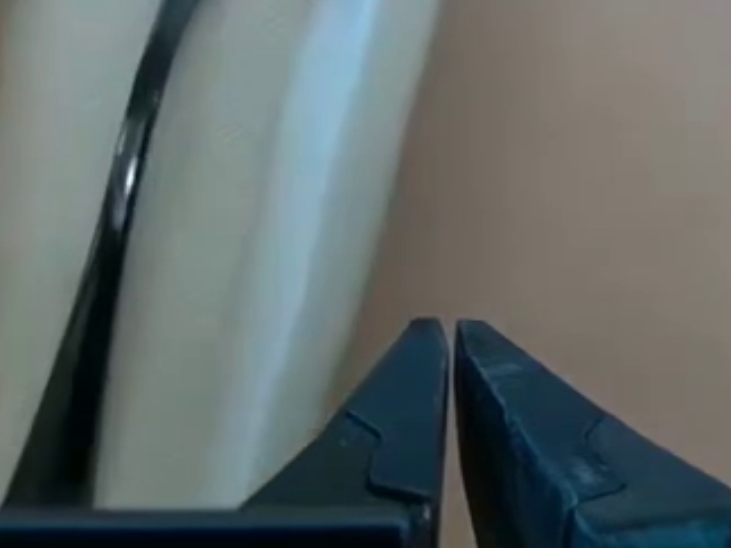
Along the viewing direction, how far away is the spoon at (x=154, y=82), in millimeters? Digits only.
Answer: 139
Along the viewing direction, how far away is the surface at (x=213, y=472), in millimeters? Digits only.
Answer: 134
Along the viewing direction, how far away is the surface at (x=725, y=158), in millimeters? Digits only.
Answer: 153
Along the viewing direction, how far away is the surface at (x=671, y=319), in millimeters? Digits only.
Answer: 154
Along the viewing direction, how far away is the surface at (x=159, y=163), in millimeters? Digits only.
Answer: 139
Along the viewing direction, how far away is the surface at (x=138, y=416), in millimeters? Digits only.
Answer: 139
